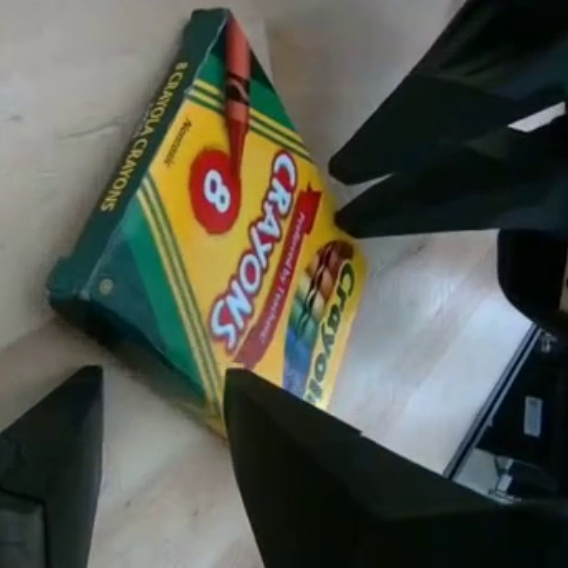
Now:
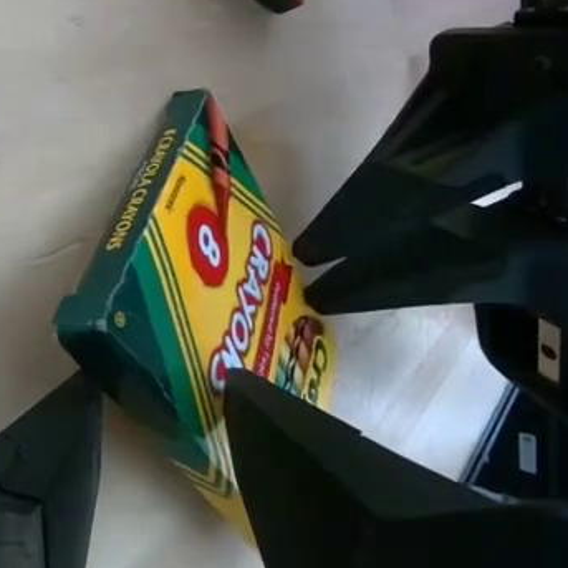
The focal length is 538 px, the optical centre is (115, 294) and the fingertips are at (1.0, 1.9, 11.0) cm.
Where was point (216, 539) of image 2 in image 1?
[224, 456]
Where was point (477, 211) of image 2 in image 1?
[516, 135]
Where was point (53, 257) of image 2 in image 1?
[91, 137]
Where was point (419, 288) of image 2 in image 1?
[458, 213]
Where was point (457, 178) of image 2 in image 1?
[514, 89]
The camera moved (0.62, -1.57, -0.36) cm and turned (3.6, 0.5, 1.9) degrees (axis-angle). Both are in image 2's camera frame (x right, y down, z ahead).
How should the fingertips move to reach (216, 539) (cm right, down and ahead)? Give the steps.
Match in image 1: (224, 456)
Lens distortion: small
Without the rotation = (224, 456) rotated by (-3.6, -0.5, -1.9) degrees = (227, 490)
Shift in y = 490 - 539 = -49 px
Pixels from centre = 490 - 294 = 196 px
Depth = (focal length * move down - pixels from centre * move ahead) / shift = (538 * (-1.57) - 196 * (-0.36)) / (-49) = (-844.66 - (-70.56)) / (-49) = -774.1 / (-49) = 15.8 cm
Right of the camera = (x - centre x) * depth / focal length = (216 - 115) * 15.8 / 538 = 3.0 cm
Down from the camera = (y - centre y) * depth / focal length = (539 - 294) * 15.8 / 538 = 7.2 cm
From the fingertips = (right, down, depth) - fingertips = (3.0, 7.2, 15.8) - (1.0, 1.9, 11.0) = (2.0, 5.3, 4.8) cm
Between the fingers? no
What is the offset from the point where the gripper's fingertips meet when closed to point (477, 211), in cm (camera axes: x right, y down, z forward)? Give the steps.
Match in image 1: (516, 135)
Lens distortion: small
Without the rotation = (516, 135) rotated by (-3.6, -0.5, -1.9) degrees = (497, 159)
Shift in y = 159 - 211 = -52 px
Pixels from centre = 159 - 294 = -135 px
Depth = (focal length * move down - pixels from centre * move ahead) / shift = (538 * (-1.57) - (-135) * (-0.36)) / (-52) = (-844.66 - 48.6) / (-52) = -893.26 / (-52) = 17.2 cm
Right of the camera = (x - centre x) * depth / focal length = (477 - 115) * 17.2 / 538 = 11.6 cm
Down from the camera = (y - centre y) * depth / focal length = (211 - 294) * 17.2 / 538 = -2.7 cm
From the fingertips = (right, down, depth) - fingertips = (11.6, -2.7, 17.2) - (1.0, 1.9, 11.0) = (10.6, -4.6, 6.2) cm
Between the fingers? no
